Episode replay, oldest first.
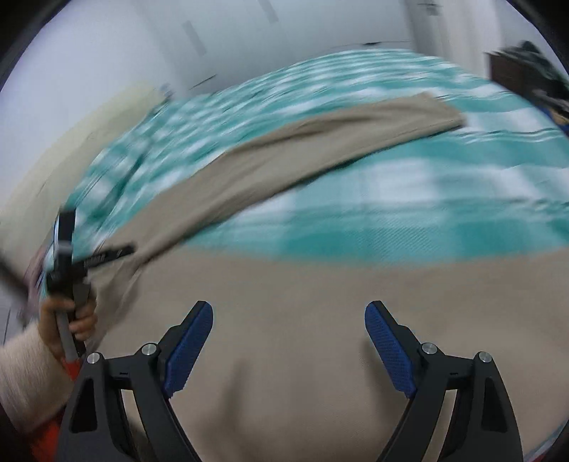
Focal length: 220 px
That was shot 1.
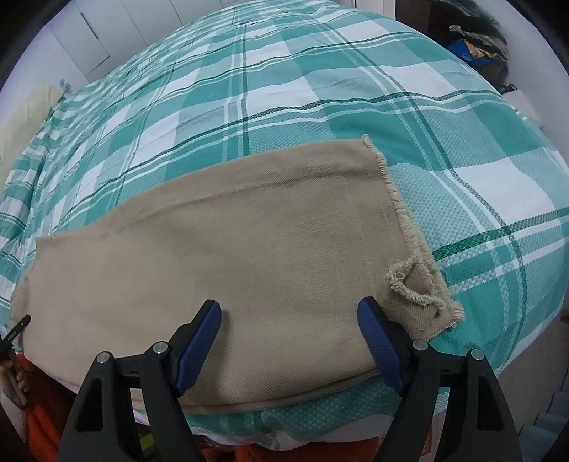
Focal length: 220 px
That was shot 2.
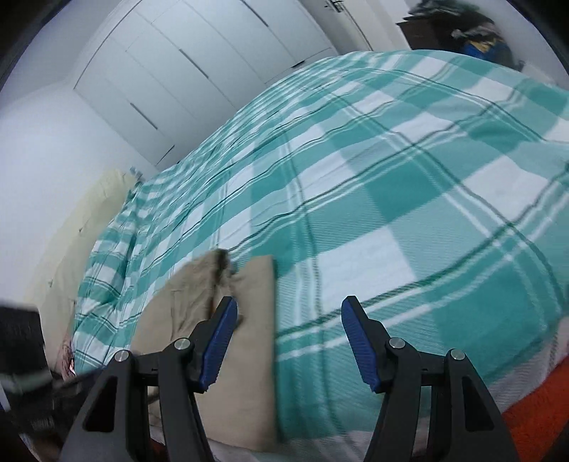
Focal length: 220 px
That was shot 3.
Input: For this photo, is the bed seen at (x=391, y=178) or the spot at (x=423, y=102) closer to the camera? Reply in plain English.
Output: Weighing the bed seen at (x=391, y=178) against the spot at (x=423, y=102) for camera distance, the nearer is the bed seen at (x=391, y=178).
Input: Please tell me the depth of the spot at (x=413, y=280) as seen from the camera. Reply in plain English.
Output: The picture puts the spot at (x=413, y=280) at a depth of 5.6 inches.
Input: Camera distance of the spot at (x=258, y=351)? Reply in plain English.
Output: The picture puts the spot at (x=258, y=351) at a depth of 7.2 inches.
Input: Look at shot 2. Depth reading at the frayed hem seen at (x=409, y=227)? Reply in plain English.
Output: The picture puts the frayed hem seen at (x=409, y=227) at a depth of 4.3 inches.
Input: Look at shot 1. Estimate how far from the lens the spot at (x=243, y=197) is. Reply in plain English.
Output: Relative to the camera, the spot at (x=243, y=197) sits at a depth of 11.4 inches.
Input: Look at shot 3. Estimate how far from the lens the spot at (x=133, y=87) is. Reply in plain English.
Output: Measured from the camera, the spot at (x=133, y=87) is 55.3 inches away.
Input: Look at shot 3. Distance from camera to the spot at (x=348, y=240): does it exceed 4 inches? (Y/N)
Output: Y
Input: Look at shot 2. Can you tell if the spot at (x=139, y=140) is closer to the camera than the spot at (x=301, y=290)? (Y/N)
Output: N
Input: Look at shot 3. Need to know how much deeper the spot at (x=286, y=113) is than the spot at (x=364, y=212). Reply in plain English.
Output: Taking the spot at (x=364, y=212) as the reference, the spot at (x=286, y=113) is farther away by 14.9 inches.
